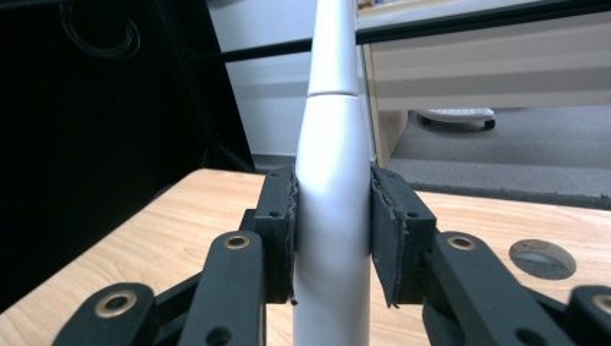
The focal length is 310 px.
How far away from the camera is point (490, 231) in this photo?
330 millimetres

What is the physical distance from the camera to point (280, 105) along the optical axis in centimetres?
154.4

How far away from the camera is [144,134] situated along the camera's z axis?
121.2cm

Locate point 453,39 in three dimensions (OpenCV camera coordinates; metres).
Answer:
(0.534, -0.479, 1.121)

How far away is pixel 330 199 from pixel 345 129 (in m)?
0.02

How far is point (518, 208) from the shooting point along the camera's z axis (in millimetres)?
349

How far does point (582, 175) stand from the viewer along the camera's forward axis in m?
1.22

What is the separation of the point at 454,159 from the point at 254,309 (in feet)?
5.32

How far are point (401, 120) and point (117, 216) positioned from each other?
1.45 m

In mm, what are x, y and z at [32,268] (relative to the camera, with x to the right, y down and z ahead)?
(-812, 287, 927)

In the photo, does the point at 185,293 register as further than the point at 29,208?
No

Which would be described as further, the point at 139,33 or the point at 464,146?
the point at 464,146

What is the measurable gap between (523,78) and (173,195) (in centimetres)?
118.9

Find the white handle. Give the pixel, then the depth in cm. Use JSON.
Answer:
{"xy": [332, 238], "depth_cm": 9.1}

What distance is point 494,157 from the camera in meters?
1.44

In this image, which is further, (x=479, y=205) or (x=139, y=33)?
(x=139, y=33)

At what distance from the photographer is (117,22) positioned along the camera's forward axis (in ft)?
3.58

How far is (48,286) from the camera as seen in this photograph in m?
0.41
